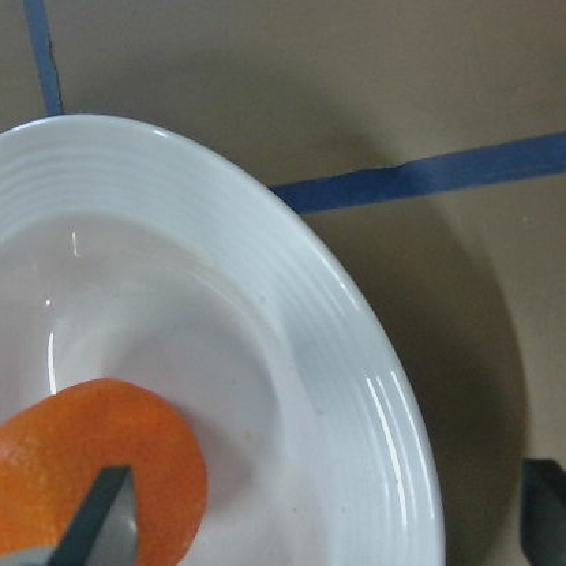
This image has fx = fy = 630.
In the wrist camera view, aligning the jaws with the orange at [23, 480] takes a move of 8.4 cm to the left and 0.8 cm down.
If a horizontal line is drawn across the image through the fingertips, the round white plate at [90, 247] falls above it.
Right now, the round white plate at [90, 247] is 11.3 cm from the gripper tips.
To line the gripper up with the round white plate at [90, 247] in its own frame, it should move 7.7 cm to the left and 5.4 cm up.
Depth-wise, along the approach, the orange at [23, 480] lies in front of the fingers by 1.7 cm.
